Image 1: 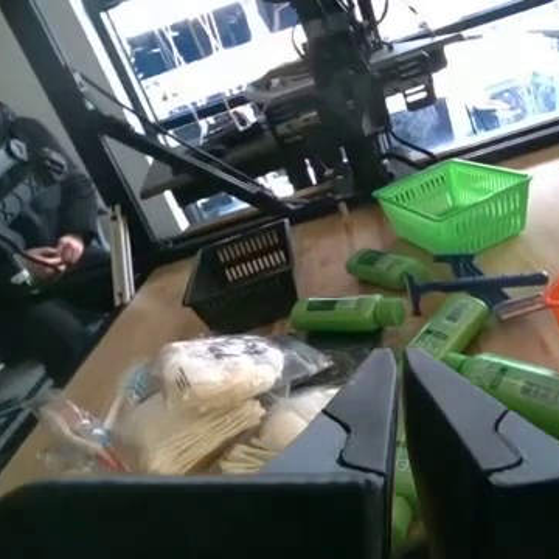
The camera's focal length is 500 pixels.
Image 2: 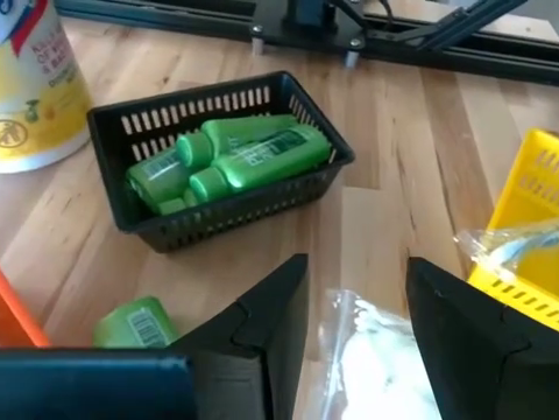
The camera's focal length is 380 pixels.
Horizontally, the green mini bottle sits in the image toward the left.
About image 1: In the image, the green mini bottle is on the right.
